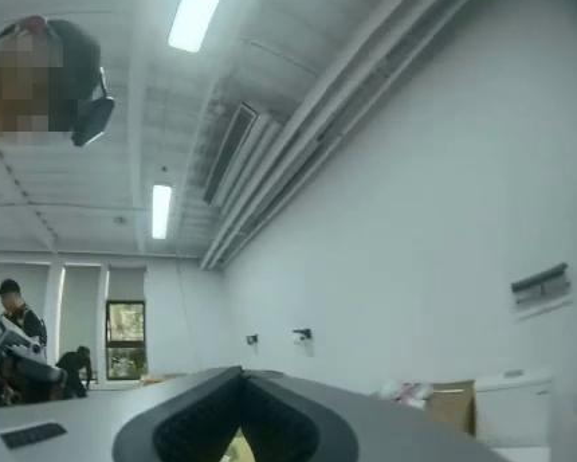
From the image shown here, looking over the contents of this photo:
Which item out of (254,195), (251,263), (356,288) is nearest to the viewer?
(356,288)

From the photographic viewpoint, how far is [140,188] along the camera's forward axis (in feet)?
5.921

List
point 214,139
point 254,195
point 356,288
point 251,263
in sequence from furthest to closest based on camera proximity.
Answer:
1. point 251,263
2. point 254,195
3. point 214,139
4. point 356,288

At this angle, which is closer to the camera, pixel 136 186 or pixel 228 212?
pixel 136 186

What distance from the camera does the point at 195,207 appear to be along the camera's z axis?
98.86 inches

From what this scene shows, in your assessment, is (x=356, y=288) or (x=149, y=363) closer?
(x=356, y=288)

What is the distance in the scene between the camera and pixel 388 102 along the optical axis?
139.3 centimetres

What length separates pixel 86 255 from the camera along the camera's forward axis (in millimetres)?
2491

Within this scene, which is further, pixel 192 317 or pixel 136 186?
pixel 192 317

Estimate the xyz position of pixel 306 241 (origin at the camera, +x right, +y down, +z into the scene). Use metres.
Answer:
(0.172, 0.092, 1.951)

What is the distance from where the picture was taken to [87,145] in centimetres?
130.4

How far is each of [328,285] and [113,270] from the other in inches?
140.99

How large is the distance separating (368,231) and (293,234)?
0.861 meters

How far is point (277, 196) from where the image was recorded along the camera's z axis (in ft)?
7.755

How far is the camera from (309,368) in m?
1.633

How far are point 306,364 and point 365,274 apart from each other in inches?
40.32

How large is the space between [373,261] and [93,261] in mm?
4118

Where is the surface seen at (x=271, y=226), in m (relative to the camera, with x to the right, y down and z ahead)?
(-0.198, -0.060, 2.484)

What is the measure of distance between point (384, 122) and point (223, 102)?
1.203 metres

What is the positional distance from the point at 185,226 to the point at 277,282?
1.656m

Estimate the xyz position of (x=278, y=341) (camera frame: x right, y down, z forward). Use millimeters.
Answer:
(-74, 1218, 2057)

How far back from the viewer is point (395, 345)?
111.7 cm

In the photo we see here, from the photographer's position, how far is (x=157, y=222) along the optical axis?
7.044 ft
